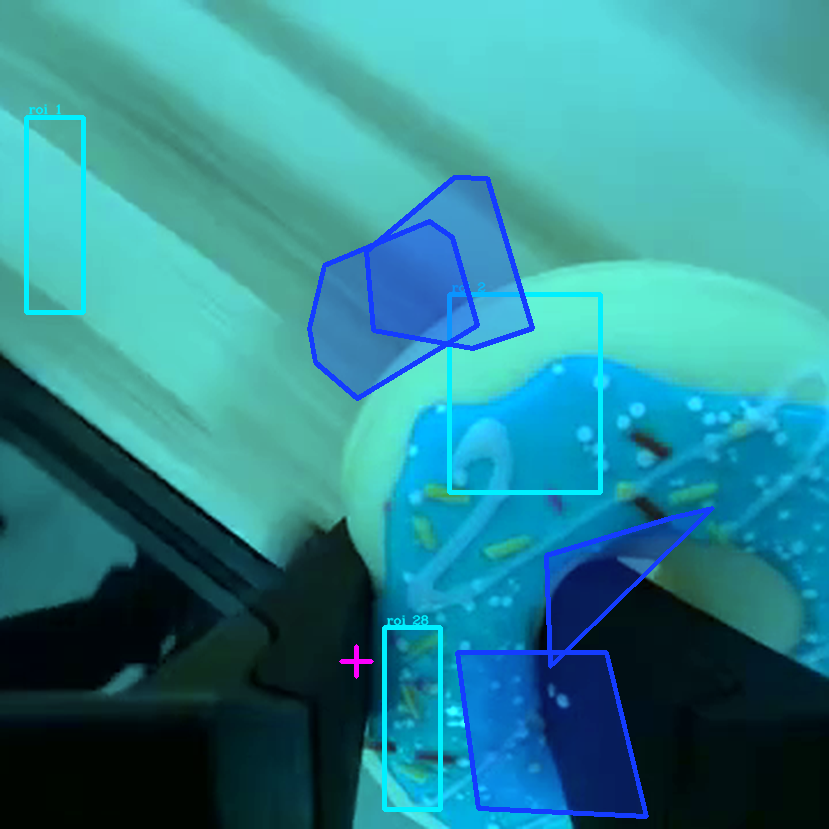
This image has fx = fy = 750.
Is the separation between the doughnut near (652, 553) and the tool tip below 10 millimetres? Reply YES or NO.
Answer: NO
